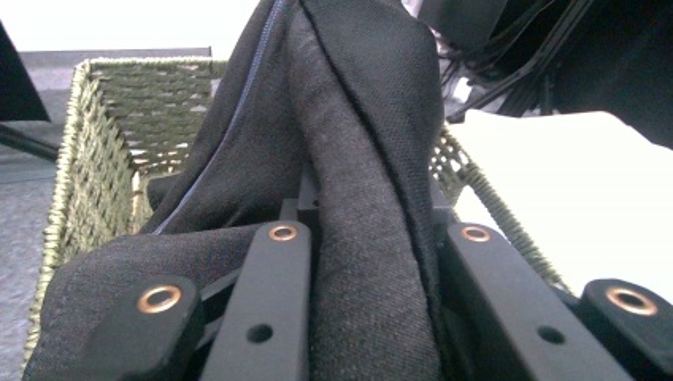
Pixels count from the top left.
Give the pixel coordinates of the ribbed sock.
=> Ribbed sock not visible.
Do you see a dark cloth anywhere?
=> Yes.
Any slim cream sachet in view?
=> No.
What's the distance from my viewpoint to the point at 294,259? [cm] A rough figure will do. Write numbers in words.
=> Seven centimetres.
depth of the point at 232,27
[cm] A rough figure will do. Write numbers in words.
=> One hundred fifty centimetres.
